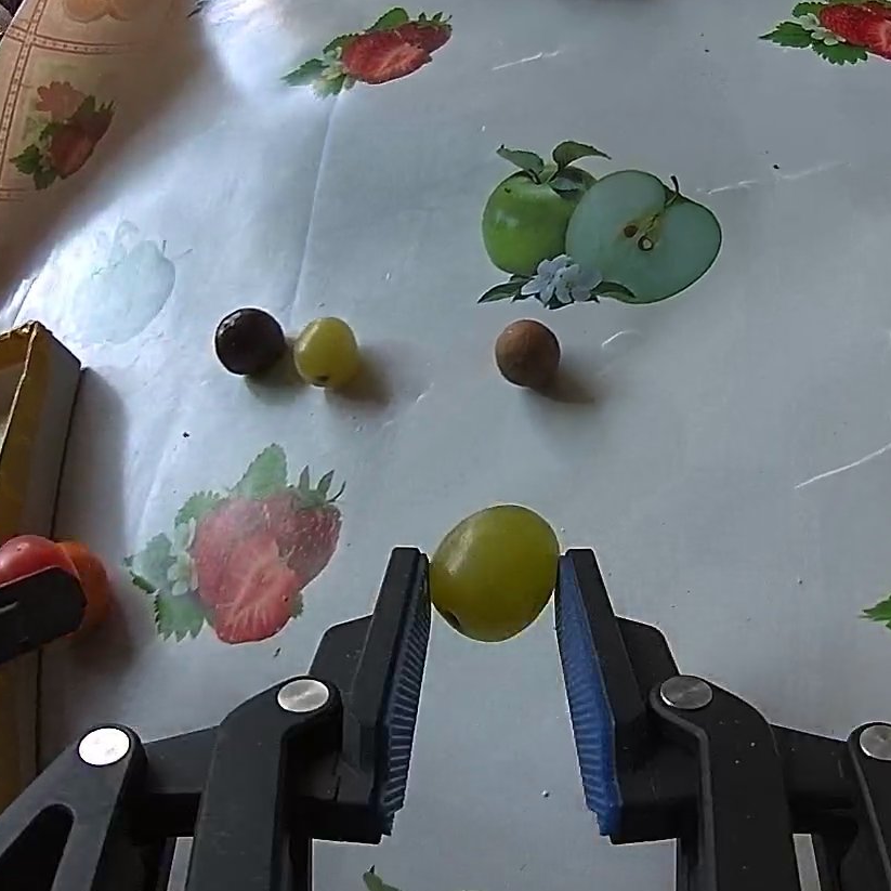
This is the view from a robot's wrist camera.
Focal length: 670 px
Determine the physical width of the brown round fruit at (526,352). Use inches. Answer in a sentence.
The physical width of the brown round fruit at (526,352) comes out to 0.8 inches.
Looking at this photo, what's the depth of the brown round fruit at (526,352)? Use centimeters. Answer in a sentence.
From where the picture was taken, the brown round fruit at (526,352) is about 21.0 centimeters away.
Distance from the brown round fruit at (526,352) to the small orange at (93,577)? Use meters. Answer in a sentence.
A straight line from the small orange at (93,577) to the brown round fruit at (526,352) would be 0.177 meters long.
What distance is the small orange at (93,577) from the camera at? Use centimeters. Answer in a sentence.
From the lens, the small orange at (93,577) is about 20.9 centimeters away.
